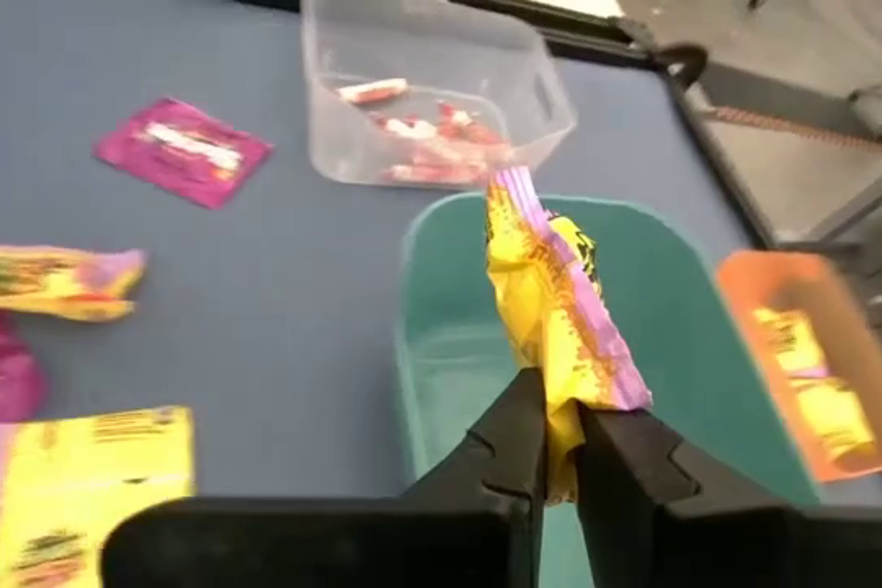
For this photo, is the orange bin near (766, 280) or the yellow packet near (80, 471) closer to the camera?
The yellow packet.
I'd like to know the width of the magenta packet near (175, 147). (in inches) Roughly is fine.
3 inches.
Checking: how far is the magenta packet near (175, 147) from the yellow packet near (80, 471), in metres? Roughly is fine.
0.21 metres.
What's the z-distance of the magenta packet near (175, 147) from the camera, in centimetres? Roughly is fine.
35 centimetres.
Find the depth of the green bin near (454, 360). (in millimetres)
351 millimetres.
